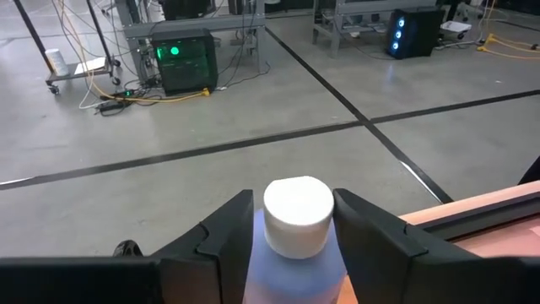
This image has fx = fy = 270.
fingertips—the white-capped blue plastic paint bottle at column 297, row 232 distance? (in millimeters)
19 mm.
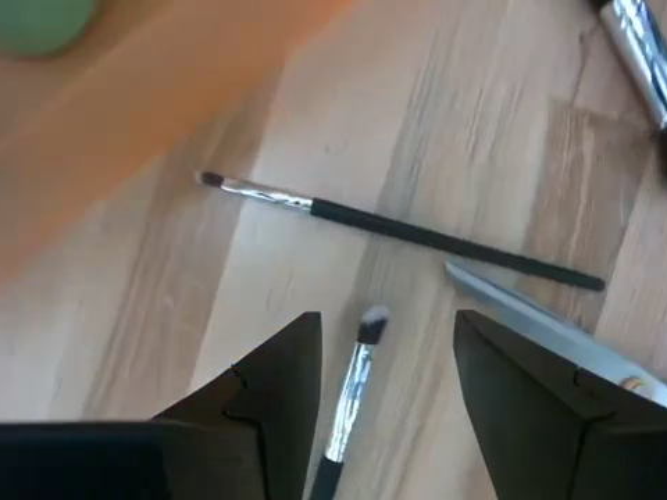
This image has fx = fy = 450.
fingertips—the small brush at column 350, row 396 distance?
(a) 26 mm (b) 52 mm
b
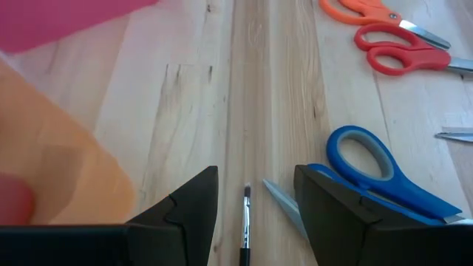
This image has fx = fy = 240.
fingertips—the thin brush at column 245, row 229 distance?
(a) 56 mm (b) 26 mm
a
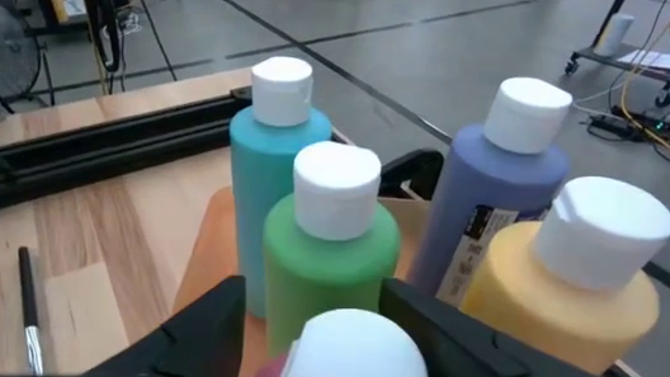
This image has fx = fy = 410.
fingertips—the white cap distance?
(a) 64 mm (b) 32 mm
b
